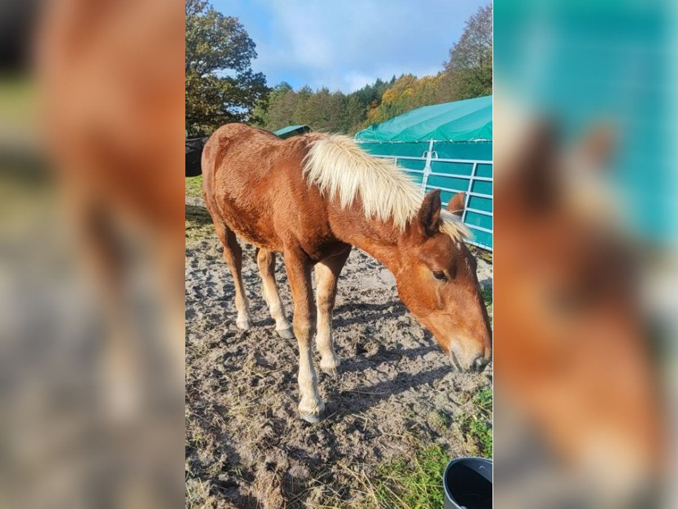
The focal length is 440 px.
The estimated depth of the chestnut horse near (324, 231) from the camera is 6 feet.
